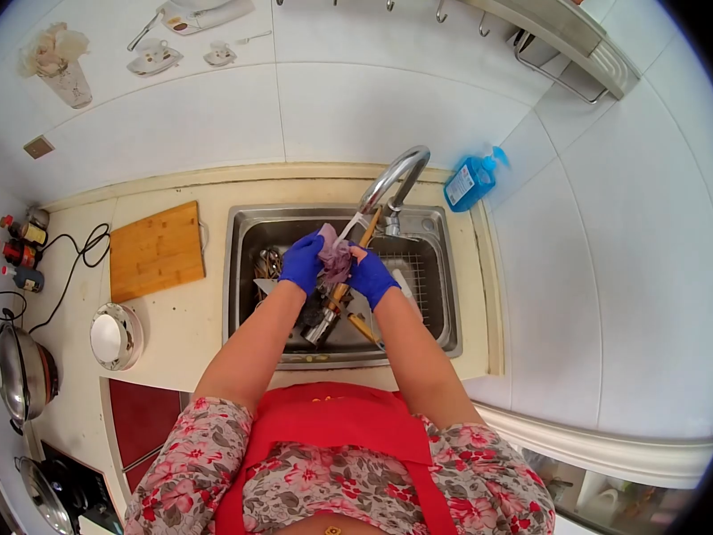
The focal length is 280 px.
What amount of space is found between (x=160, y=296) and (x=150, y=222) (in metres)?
0.21

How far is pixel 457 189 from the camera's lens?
0.72m

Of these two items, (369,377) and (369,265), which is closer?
(369,265)

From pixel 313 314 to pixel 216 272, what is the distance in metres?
0.29

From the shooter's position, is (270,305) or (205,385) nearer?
(205,385)

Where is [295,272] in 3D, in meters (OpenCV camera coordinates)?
(-0.099, 0.007, 0.442)

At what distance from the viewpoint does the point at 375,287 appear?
47.5 centimetres

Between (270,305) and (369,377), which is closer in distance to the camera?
(270,305)

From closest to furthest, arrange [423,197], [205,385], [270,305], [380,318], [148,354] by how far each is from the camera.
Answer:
[205,385]
[270,305]
[380,318]
[148,354]
[423,197]

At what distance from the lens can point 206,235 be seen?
0.65 m

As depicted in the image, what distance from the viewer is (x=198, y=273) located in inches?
24.36

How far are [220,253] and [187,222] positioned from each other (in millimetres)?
143

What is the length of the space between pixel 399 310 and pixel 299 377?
314mm

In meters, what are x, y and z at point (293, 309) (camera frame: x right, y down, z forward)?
(-0.098, 0.066, 0.421)

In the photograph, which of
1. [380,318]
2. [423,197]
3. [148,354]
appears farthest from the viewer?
[423,197]

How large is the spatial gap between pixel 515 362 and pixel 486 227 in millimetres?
389

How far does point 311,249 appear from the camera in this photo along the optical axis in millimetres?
481

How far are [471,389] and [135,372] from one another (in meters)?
0.97

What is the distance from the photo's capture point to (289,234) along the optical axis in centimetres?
79.4

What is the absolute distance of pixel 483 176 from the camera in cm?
67.8

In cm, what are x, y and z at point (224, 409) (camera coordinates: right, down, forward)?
(-14.8, 16.4, 25.7)

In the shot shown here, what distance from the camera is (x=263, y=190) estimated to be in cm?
70.6

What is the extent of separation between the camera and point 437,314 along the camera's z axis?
2.451 feet
